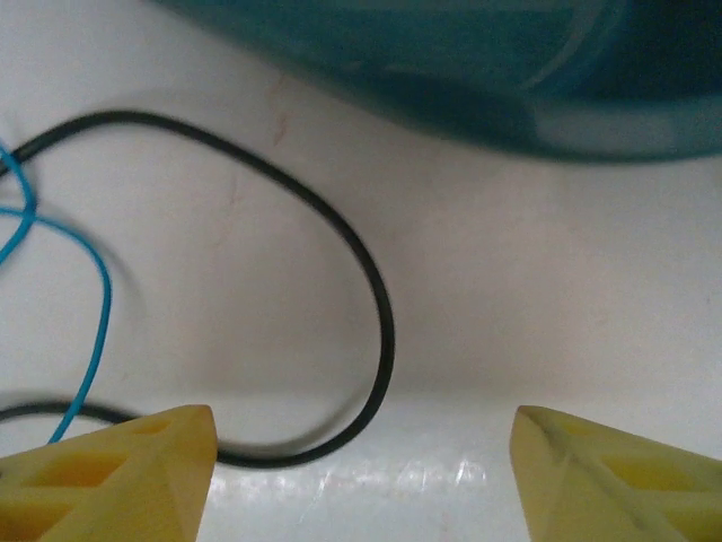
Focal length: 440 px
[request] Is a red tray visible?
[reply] No.
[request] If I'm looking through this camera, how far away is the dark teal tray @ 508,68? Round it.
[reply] 10 centimetres.
